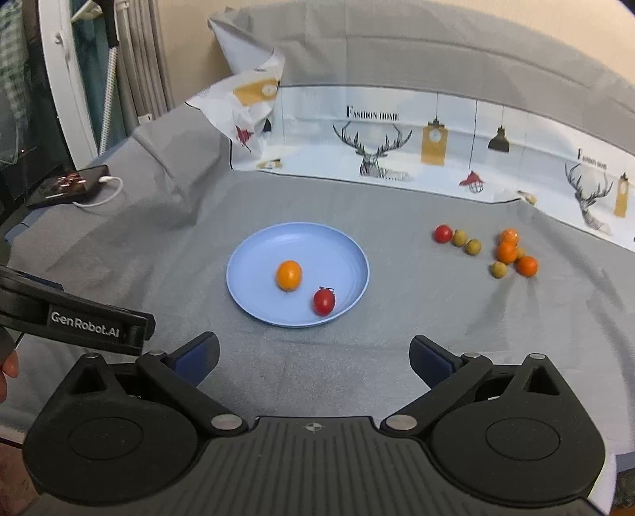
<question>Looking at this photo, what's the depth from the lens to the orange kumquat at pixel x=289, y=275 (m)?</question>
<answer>0.385 m, roughly.</answer>
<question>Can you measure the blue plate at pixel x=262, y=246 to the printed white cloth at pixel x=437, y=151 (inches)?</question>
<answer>About 18.9 in, straight-line.</answer>
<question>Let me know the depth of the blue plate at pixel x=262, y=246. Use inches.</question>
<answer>Roughly 17.7 in.</answer>
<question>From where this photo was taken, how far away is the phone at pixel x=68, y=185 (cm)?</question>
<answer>About 31.6 cm.</answer>
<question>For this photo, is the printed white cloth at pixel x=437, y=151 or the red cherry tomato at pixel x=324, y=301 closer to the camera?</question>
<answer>The red cherry tomato is the nearer one.</answer>
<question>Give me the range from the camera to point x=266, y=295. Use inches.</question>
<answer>The camera is 15.4 in from point x=266, y=295.</answer>
